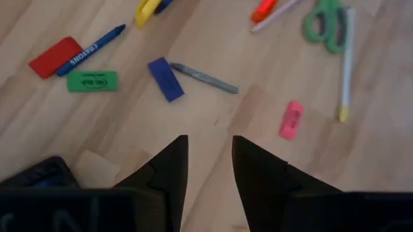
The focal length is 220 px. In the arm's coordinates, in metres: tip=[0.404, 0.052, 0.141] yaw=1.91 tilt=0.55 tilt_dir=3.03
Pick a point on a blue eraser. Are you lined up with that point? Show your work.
Blue eraser: pixel (166, 79)
Going straight down, the gripper lands at: (168, 145)
Offset right in the image ~ -0.005 m
Offset up in the image ~ 0.073 m
Image right, in the arm's axes = (cos(yaw), sin(yaw)) = (cos(1.91), sin(1.91)) = (-0.333, 0.943)
Image up, in the arm's axes = (-sin(yaw), cos(yaw)) = (-0.943, -0.333)
Move = offset right * image right + offset up * image up = -0.005 * (-0.333, 0.943) + 0.073 * (-0.943, -0.333) = (-0.067, -0.029) m
New position = tip + move = (0.404, 0.052) + (-0.067, -0.029) = (0.337, 0.023) m
Length of the move = sqrt((-0.067)**2 + (-0.029)**2) = 0.073 m
Lined up (within 0.02 m)? 0.073 >= 0.02, so no
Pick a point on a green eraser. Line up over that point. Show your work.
Green eraser: pixel (93, 81)
Going straight down, the gripper lands at: (168, 145)
Offset right in the image ~ -0.082 m
Offset up in the image ~ 0.066 m
Image right, in the arm's axes = (cos(yaw), sin(yaw)) = (cos(1.91), sin(1.91)) = (-0.333, 0.943)
Image up, in the arm's axes = (-sin(yaw), cos(yaw)) = (-0.943, -0.333)
Move = offset right * image right + offset up * image up = -0.082 * (-0.333, 0.943) + 0.066 * (-0.943, -0.333) = (-0.035, -0.099) m
New position = tip + move = (0.404, 0.052) + (-0.035, -0.099) = (0.369, -0.047) m
Length of the move = sqrt((-0.035)**2 + (-0.099)**2) = 0.105 m
Lined up to begin with (within 0.02 m)? 0.105 >= 0.02, so no
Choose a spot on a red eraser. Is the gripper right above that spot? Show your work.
Red eraser: pixel (54, 57)
Going straight down, the gripper lands at: (168, 145)
Offset right in the image ~ -0.118 m
Offset up in the image ~ 0.088 m
Image right, in the arm's axes = (cos(yaw), sin(yaw)) = (cos(1.91), sin(1.91)) = (-0.333, 0.943)
Image up, in the arm's axes = (-sin(yaw), cos(yaw)) = (-0.943, -0.333)
Move = offset right * image right + offset up * image up = -0.118 * (-0.333, 0.943) + 0.088 * (-0.943, -0.333) = (-0.044, -0.141) m
New position = tip + move = (0.404, 0.052) + (-0.044, -0.141) = (0.360, -0.089) m
Length of the move = sqrt((-0.044)**2 + (-0.141)**2) = 0.148 m
Lined up (within 0.02 m)? 0.148 >= 0.02, so no
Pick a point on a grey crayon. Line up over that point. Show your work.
Grey crayon: pixel (204, 79)
Going straight down, the gripper lands at: (168, 145)
Offset right in the image ~ 0.041 m
Offset up in the image ~ 0.077 m
Image right, in the arm's axes = (cos(yaw), sin(yaw)) = (cos(1.91), sin(1.91)) = (-0.333, 0.943)
Image up, in the arm's axes = (-sin(yaw), cos(yaw)) = (-0.943, -0.333)
Move = offset right * image right + offset up * image up = 0.041 * (-0.333, 0.943) + 0.077 * (-0.943, -0.333) = (-0.086, 0.013) m
New position = tip + move = (0.404, 0.052) + (-0.086, 0.013) = (0.318, 0.065) m
Length of the move = sqrt((-0.086)**2 + 0.013**2) = 0.087 m
Lined up to begin with (within 0.02 m)? 0.087 >= 0.02, so no
